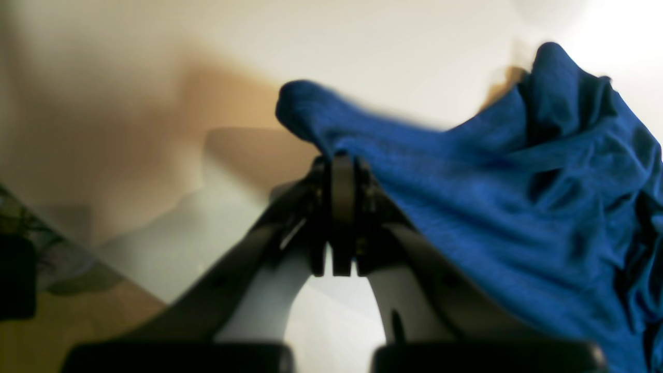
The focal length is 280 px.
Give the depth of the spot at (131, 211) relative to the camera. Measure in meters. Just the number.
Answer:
0.177
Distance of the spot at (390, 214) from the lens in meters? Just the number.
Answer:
0.085
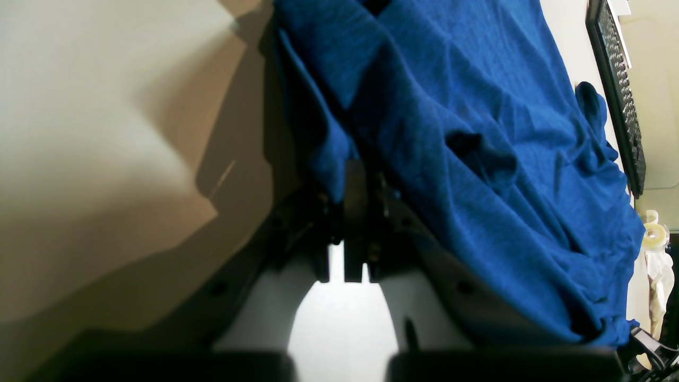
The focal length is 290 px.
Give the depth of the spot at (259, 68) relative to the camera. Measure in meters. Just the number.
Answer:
0.123
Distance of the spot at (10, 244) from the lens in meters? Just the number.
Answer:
0.080
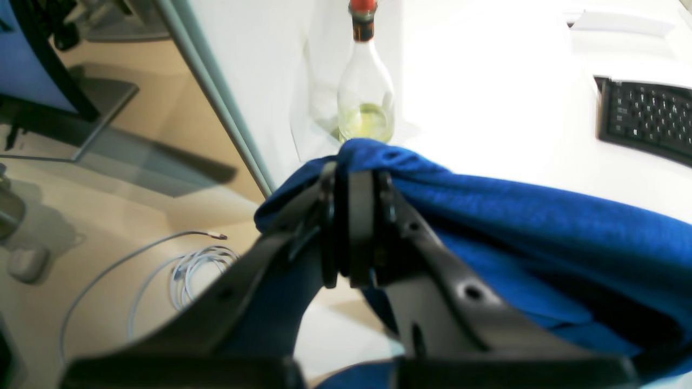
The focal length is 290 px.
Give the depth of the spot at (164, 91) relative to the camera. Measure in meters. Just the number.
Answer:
0.650
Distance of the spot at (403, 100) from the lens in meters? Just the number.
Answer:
0.556
